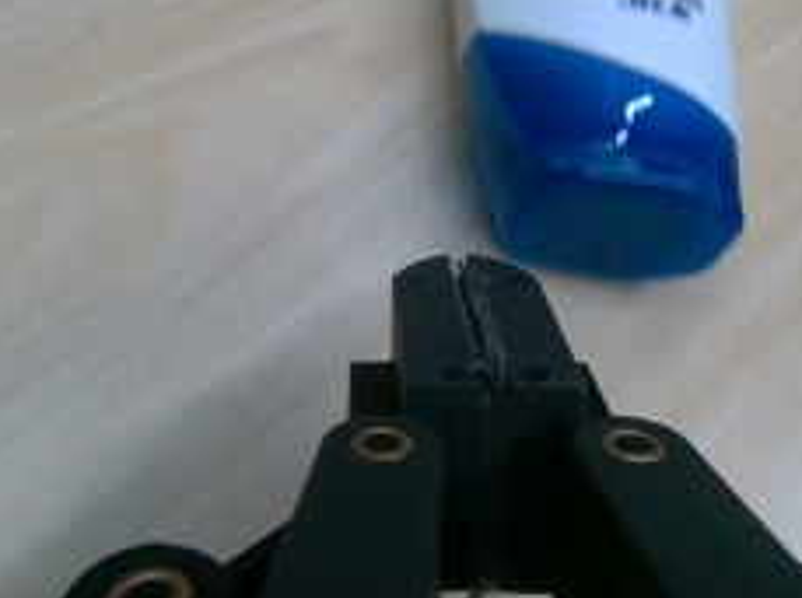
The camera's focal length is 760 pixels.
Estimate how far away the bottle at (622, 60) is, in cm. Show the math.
Actual size ≈ 5.2 cm
Edges: (464, 67), (730, 56)
Size in pixels = √((730 - 464)² + (67 - 56)²) = 266 px
Depth = focal length · actual size / size in pixels = 760 · 5.2 / 266 = 14.9 cm
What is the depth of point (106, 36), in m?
0.168
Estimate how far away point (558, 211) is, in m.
0.140
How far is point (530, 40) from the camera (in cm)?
14.7
